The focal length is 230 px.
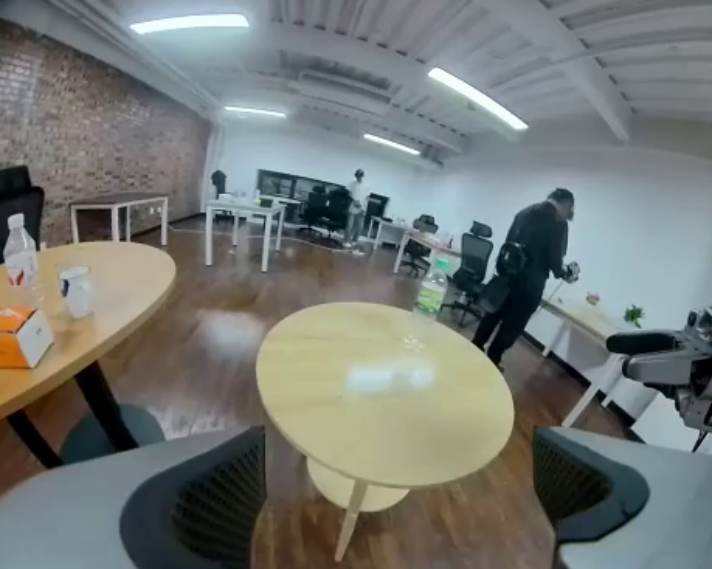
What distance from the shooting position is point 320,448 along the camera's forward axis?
0.288 meters

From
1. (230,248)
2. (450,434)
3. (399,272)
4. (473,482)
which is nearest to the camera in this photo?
(450,434)

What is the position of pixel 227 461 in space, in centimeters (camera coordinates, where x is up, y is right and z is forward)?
(-7.1, -5.8, 8.0)

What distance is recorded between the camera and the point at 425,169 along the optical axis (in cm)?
576.4

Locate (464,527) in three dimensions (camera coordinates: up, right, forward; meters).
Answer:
(-0.987, 0.393, 0.586)

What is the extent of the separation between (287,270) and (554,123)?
410.9cm

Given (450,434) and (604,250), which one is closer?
(450,434)

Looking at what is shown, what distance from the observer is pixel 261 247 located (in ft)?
12.925

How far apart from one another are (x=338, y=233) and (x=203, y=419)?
5111 millimetres

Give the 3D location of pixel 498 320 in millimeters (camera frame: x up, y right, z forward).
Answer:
(-272, 1144, 1655)

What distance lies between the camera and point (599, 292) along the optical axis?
1610 mm

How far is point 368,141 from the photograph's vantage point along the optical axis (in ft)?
17.842

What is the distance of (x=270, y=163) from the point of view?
5440 millimetres

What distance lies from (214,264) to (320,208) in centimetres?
318.4

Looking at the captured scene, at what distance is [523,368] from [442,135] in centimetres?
448.4

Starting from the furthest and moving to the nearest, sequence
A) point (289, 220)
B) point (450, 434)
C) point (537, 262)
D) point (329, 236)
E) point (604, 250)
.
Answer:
point (289, 220), point (329, 236), point (604, 250), point (537, 262), point (450, 434)

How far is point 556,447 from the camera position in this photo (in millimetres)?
69

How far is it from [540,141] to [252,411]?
4.280m

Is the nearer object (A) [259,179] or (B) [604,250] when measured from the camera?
(B) [604,250]

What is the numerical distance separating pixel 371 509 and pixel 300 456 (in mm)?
491

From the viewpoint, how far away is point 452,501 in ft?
2.320

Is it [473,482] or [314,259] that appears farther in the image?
[314,259]

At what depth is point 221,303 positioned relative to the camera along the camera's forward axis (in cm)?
203.2
